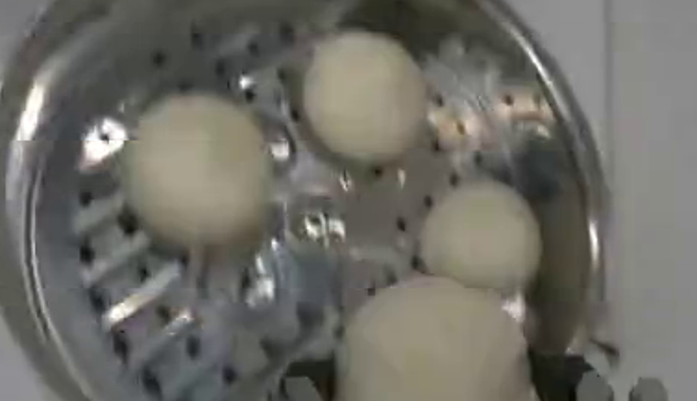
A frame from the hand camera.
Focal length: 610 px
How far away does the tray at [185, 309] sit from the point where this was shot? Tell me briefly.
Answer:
Along the camera's viewing axis, the tray at [185, 309] is 0.308 m out.
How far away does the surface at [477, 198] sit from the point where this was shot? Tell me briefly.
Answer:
Along the camera's viewing axis, the surface at [477, 198] is 0.343 m out.
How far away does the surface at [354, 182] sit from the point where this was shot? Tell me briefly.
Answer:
Along the camera's viewing axis, the surface at [354, 182] is 0.353 m out.
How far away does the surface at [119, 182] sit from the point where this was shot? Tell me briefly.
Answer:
Along the camera's viewing axis, the surface at [119, 182] is 0.321 m out.
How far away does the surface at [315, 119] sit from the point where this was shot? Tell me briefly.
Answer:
Along the camera's viewing axis, the surface at [315, 119] is 0.334 m out.
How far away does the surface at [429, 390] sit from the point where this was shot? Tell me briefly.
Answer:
Along the camera's viewing axis, the surface at [429, 390] is 0.187 m out.
